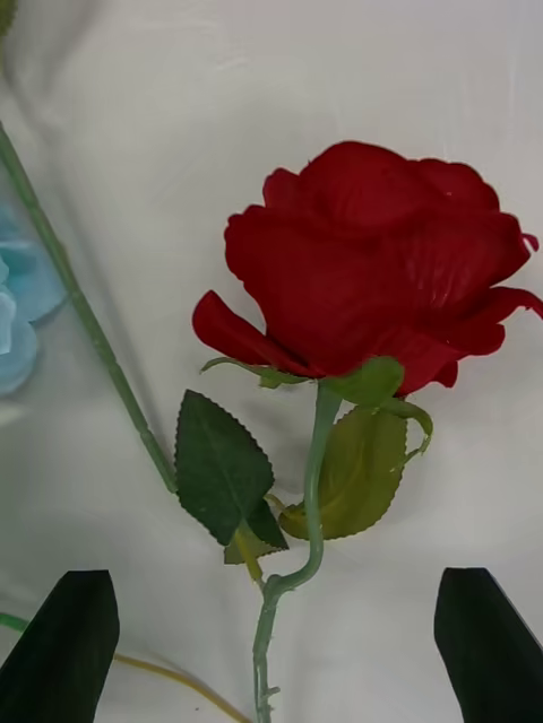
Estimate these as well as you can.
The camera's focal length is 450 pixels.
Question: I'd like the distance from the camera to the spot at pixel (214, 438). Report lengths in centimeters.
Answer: 14.8 cm, roughly.

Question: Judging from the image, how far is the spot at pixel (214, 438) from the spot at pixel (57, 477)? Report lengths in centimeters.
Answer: About 10.6 cm, straight-line.

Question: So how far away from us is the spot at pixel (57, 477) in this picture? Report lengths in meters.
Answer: It's 0.209 m away.

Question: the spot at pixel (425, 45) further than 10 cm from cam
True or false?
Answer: true

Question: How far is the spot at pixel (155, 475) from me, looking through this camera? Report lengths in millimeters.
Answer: Roughly 198 mm from the viewpoint.

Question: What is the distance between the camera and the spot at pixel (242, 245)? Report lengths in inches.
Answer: Somewhere near 4.5 in.

